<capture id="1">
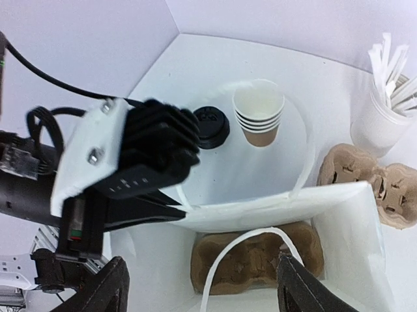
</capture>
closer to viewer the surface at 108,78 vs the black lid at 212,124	The black lid at 212,124.
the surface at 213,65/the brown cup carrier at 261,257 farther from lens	The surface at 213,65.
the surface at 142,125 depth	3 inches.
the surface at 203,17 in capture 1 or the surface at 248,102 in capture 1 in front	The surface at 248,102 in capture 1.
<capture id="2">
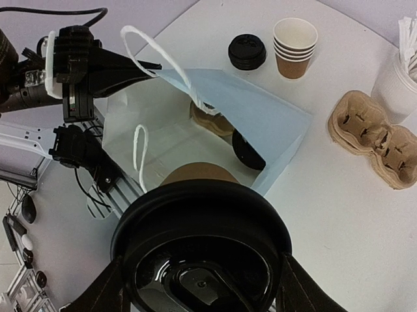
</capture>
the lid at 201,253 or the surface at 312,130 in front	The lid at 201,253.
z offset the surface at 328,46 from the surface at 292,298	16 inches.
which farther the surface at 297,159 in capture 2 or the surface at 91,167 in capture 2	The surface at 91,167 in capture 2.
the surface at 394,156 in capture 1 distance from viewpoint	14 inches.
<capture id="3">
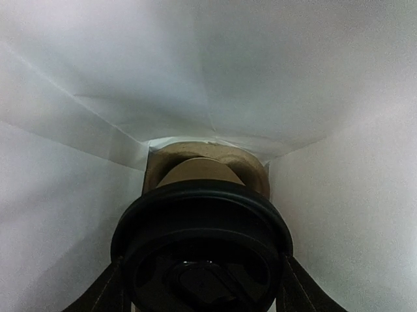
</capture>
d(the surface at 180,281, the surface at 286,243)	2 inches.
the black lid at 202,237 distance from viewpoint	3 inches.
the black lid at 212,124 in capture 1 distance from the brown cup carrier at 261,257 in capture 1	11 inches.
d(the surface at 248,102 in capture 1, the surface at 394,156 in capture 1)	14 inches.
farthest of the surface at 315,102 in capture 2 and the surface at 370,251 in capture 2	The surface at 315,102 in capture 2.
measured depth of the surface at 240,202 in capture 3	3 inches.
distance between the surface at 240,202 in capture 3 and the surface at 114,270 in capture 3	2 inches.
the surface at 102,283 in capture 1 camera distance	3 inches.
